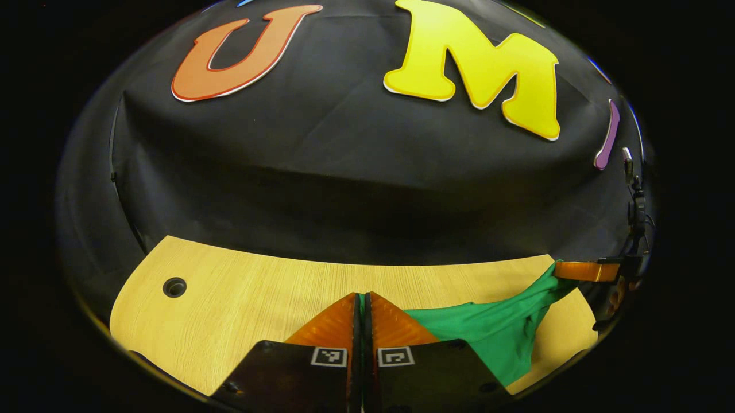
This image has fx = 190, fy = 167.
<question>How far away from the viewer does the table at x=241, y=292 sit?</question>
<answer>204 millimeters</answer>
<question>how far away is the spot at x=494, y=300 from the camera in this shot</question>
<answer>231 millimeters</answer>
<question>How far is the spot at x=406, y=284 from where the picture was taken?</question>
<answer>276 millimeters</answer>
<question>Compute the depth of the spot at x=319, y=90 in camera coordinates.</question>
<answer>185 millimeters</answer>
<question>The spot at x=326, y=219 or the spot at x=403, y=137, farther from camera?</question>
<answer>The spot at x=326, y=219</answer>
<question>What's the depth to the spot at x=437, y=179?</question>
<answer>264 millimeters</answer>
